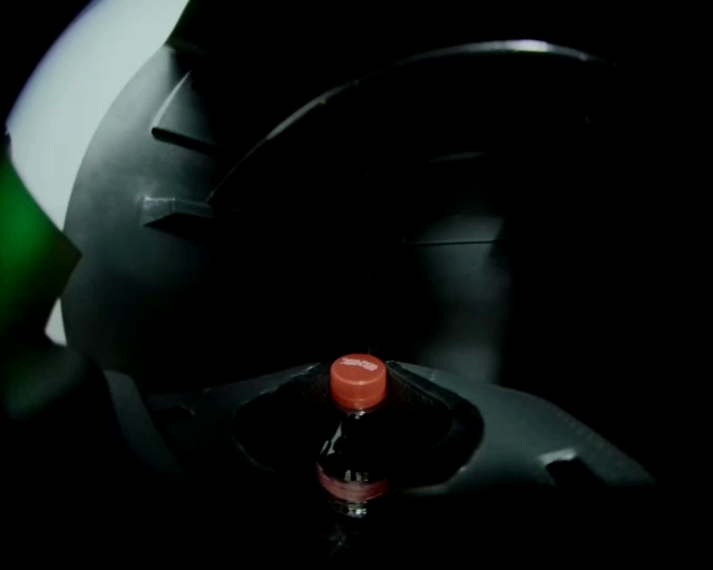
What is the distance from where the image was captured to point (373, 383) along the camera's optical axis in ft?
0.250

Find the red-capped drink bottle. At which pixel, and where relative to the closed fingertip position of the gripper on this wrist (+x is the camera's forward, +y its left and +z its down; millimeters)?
(359, 384), offset (-31, -8, -2)
